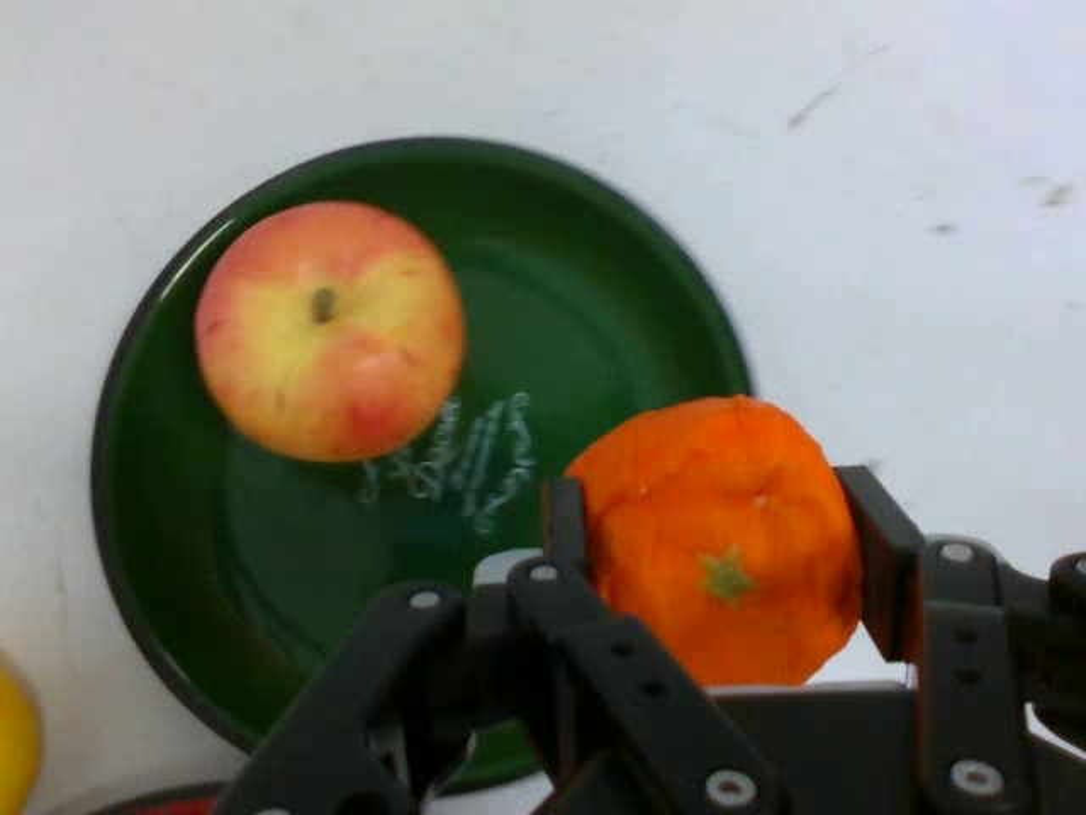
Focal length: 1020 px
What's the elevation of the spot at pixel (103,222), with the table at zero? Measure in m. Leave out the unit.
0.000

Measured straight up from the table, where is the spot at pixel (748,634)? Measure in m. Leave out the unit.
0.188

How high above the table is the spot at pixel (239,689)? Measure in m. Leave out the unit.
0.020

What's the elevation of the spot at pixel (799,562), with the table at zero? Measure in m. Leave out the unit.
0.192

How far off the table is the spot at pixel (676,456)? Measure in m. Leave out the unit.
0.184

